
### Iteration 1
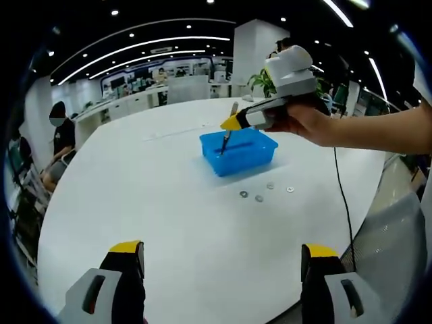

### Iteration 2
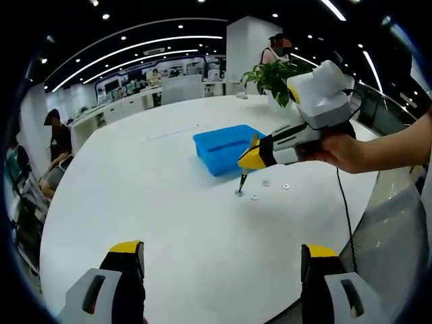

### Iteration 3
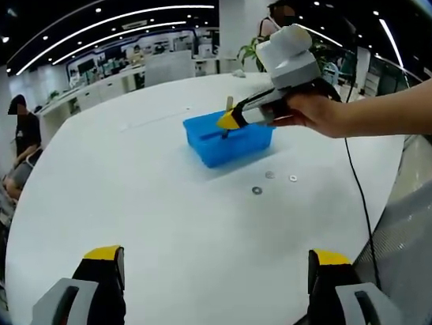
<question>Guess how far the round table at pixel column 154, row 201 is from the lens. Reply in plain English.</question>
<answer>Looks like 25.6 centimeters.</answer>
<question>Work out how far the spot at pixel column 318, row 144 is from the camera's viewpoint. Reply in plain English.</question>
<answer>It's 36.9 centimeters away.</answer>
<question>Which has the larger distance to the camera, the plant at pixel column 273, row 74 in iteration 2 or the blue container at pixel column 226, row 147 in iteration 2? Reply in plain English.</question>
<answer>The plant.</answer>
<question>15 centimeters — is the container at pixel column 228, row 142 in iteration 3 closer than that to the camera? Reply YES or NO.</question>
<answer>NO</answer>
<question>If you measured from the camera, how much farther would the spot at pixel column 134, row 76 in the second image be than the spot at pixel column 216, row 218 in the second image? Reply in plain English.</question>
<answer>Estimated 273.8 centimeters.</answer>
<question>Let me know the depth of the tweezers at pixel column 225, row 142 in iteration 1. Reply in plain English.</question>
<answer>29.7 centimeters.</answer>
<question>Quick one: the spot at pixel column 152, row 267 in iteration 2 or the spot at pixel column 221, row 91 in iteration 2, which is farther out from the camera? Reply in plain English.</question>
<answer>It would be the spot at pixel column 221, row 91 in iteration 2.</answer>
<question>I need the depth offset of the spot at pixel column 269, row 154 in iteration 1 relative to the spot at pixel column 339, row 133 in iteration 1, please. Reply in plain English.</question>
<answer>The gap is 18.5 centimeters.</answer>
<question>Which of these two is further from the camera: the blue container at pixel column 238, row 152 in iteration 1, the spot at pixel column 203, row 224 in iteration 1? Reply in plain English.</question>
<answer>The blue container at pixel column 238, row 152 in iteration 1, by depth.</answer>
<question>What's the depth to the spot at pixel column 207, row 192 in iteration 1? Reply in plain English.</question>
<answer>28.3 centimeters, roughly.</answer>
